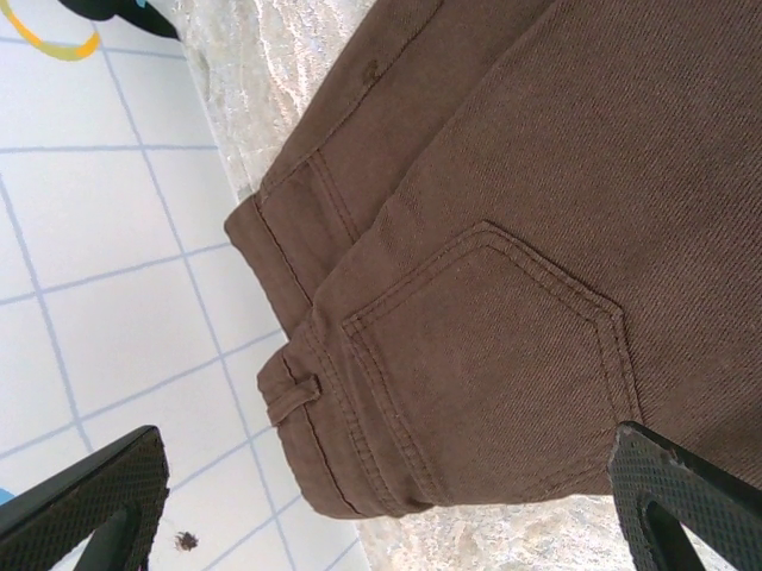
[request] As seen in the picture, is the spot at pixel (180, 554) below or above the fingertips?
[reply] Below.
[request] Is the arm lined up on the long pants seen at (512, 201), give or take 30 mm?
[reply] No.
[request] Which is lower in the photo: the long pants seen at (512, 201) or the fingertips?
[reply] The fingertips.
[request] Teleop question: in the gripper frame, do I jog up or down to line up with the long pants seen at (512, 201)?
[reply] Up.
